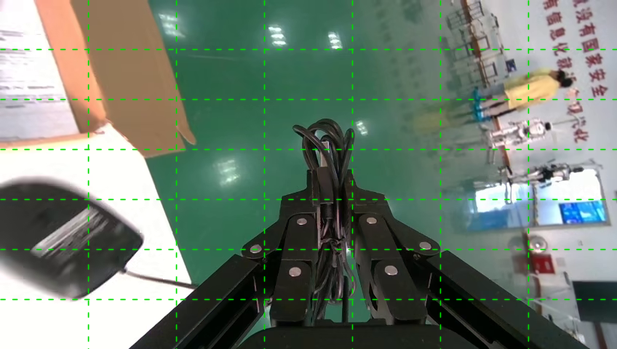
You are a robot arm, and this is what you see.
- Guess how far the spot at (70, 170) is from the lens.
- 36.9 cm.
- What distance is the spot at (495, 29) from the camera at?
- 389.9 cm.
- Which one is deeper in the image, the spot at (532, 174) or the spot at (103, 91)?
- The spot at (532, 174).
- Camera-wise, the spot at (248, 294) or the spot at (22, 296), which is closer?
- The spot at (248, 294).
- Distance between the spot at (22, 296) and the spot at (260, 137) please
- 42.5 cm.
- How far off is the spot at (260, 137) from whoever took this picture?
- 64.1 cm.
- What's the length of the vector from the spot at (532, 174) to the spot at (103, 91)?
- 428.1 cm.
